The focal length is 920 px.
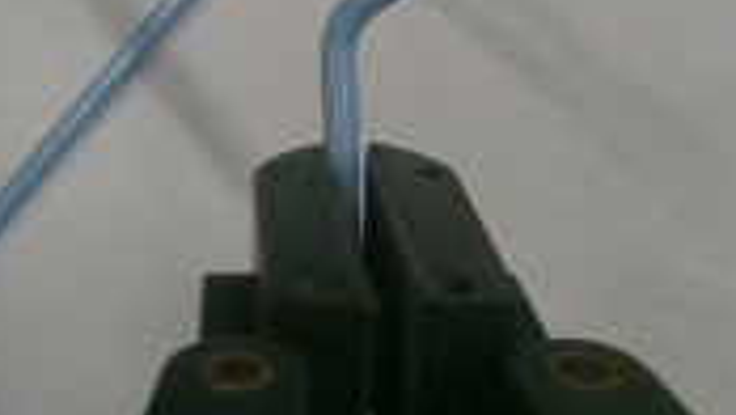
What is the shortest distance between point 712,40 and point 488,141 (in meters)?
0.048

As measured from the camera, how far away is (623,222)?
0.171 m

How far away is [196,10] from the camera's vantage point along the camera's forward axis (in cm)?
18.5

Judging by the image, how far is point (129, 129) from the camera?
0.177 m

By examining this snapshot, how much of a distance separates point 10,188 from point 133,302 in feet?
0.112

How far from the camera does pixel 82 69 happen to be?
18.1cm

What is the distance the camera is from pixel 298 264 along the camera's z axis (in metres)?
0.080

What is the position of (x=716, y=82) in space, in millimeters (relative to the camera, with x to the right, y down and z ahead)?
(65, -23, 180)

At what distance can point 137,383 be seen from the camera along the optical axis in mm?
162

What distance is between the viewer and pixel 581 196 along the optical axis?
173 mm

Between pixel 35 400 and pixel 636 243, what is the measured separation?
0.111m

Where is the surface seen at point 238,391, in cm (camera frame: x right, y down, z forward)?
(-1.0, 1.4, 6.8)

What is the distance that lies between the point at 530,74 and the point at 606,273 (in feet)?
0.133

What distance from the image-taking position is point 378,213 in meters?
0.091

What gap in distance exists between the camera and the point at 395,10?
18.5 cm

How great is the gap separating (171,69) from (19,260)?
0.157 feet

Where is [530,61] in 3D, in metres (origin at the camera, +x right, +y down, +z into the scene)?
(0.031, -0.028, 0.181)

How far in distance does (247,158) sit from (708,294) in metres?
0.086
